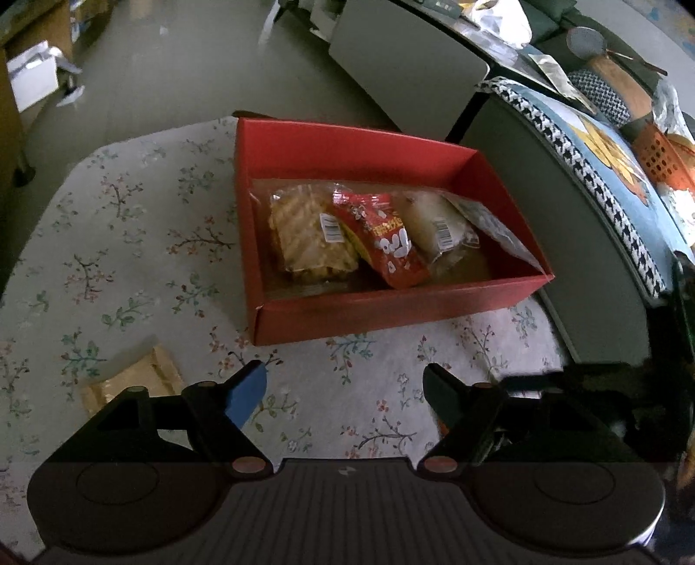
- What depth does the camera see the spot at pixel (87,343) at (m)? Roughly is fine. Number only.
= 0.19
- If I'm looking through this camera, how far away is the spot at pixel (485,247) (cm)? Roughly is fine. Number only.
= 34
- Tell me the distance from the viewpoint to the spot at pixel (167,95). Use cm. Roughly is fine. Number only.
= 71
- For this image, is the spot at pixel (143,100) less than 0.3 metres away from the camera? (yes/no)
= No
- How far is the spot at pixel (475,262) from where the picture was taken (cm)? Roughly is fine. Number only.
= 34
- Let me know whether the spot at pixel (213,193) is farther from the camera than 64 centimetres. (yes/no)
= No
